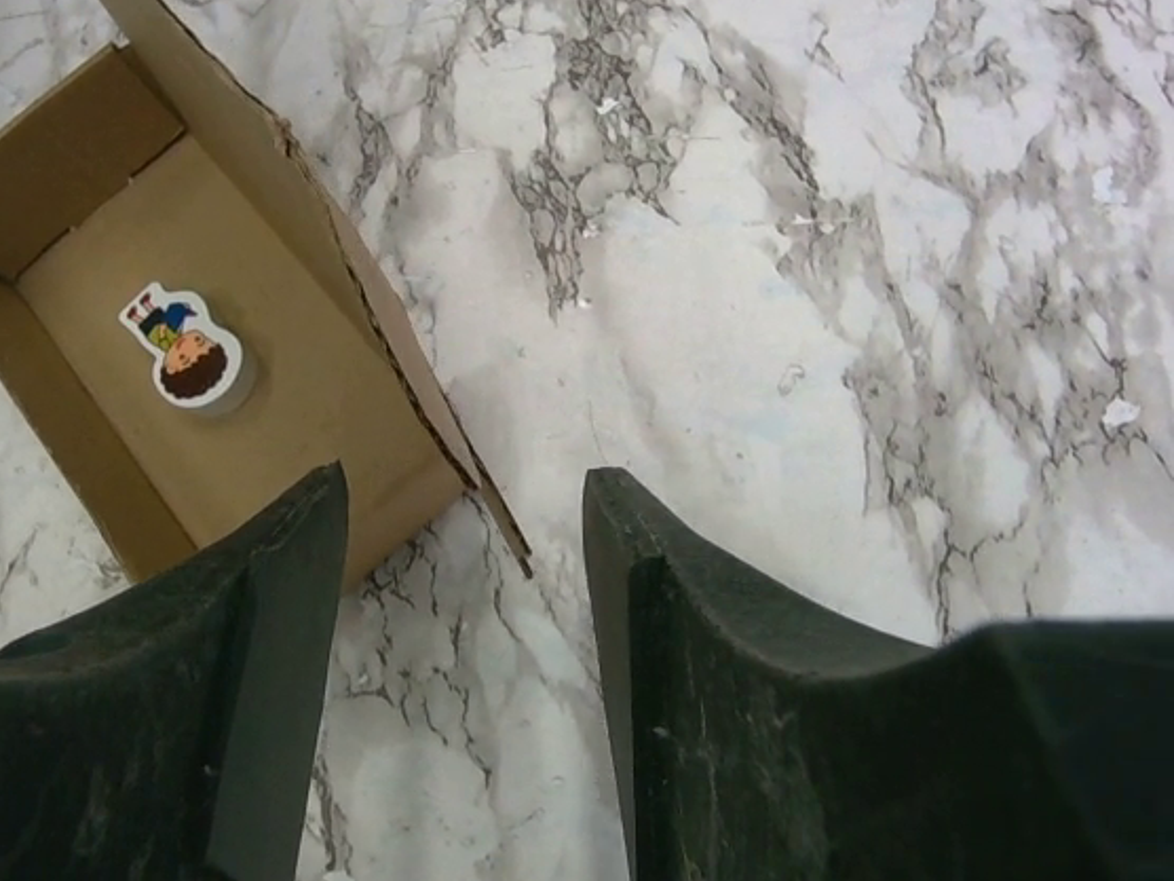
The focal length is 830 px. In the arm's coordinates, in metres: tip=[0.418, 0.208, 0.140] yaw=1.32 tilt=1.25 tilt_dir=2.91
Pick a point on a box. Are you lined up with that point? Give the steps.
Box: pixel (144, 174)
Going straight down, the gripper lands at: (502, 577)
Offset right in the picture ≈ -0.135 m
Offset up in the picture ≈ 0.152 m
Picture right, in the arm's axes = (cos(yaw), sin(yaw)) = (cos(1.32), sin(1.32)) = (0.248, 0.969)
Picture up, in the arm's axes = (-sin(yaw), cos(yaw)) = (-0.969, 0.248)
Move = offset right × picture right + offset up × picture up = -0.135 × (0.248, 0.969) + 0.152 × (-0.969, 0.248) = (-0.181, -0.093) m
Target = tip + move = (0.418, 0.208) + (-0.181, -0.093) = (0.237, 0.115) m
Length of the move = √((-0.181)² + (-0.093)²) = 0.203 m
Lined up (within 0.02 m)? 0.203 ≥ 0.02, so no
